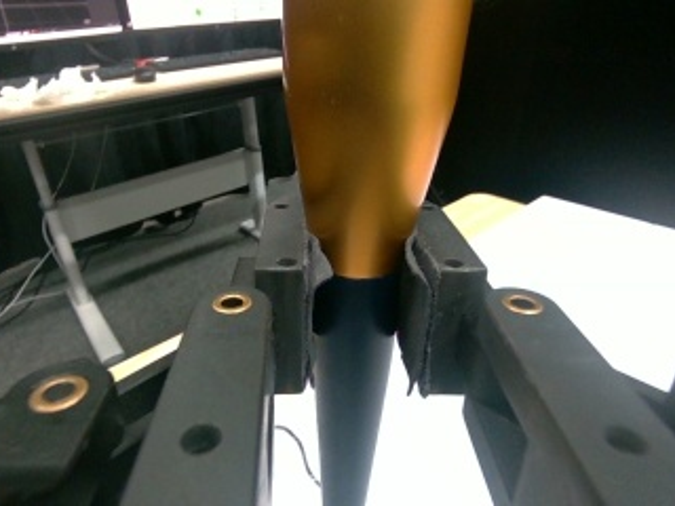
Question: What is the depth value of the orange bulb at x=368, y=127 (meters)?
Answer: 0.075 m

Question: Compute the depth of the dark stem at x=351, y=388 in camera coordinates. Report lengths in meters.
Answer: 0.107 m

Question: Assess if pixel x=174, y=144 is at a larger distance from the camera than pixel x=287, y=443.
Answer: Yes

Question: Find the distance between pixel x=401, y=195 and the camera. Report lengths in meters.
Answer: 0.085 m

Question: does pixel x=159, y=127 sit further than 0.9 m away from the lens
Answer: Yes

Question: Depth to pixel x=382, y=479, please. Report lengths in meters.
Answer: 0.268 m

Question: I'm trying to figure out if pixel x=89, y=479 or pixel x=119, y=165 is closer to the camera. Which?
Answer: Pixel x=89, y=479

